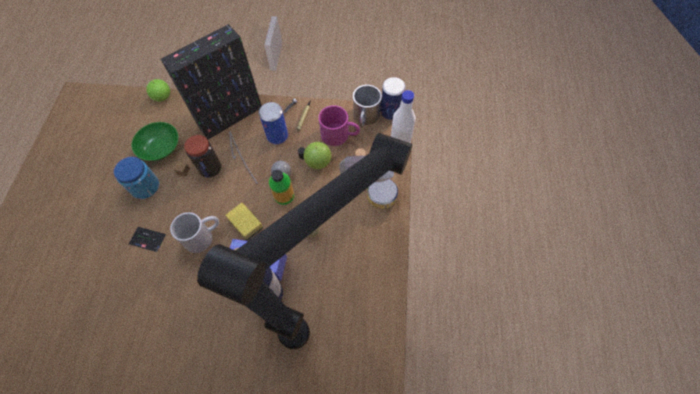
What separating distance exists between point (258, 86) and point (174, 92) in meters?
1.212

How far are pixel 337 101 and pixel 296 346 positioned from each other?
75.2 cm

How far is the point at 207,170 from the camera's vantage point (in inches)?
46.02

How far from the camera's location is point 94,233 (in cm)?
113.7

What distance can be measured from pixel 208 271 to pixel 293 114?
886mm

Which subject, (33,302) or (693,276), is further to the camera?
(693,276)

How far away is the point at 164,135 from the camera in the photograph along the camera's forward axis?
4.172 feet

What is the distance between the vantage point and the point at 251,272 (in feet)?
1.611

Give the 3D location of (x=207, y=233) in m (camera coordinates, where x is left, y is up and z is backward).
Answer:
(0.372, -0.095, -1.089)

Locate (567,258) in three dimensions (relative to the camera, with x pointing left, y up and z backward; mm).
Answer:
(-1049, -296, -2013)

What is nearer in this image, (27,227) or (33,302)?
(33,302)

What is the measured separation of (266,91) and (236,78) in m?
1.384

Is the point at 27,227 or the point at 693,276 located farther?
the point at 693,276

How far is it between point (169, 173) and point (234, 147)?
20.0cm

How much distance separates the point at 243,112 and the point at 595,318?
175.5 cm

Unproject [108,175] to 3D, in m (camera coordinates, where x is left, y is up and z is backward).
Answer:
(0.706, 0.063, -1.219)

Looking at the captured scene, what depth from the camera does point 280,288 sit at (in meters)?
1.026

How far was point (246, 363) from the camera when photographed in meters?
0.983

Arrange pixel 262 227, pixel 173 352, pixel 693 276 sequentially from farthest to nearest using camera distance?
pixel 693 276 > pixel 262 227 > pixel 173 352

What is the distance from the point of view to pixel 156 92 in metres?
1.290

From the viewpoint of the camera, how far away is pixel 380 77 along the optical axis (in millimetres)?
2541

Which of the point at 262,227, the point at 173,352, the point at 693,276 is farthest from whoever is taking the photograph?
the point at 693,276

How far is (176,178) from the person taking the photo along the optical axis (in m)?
1.211
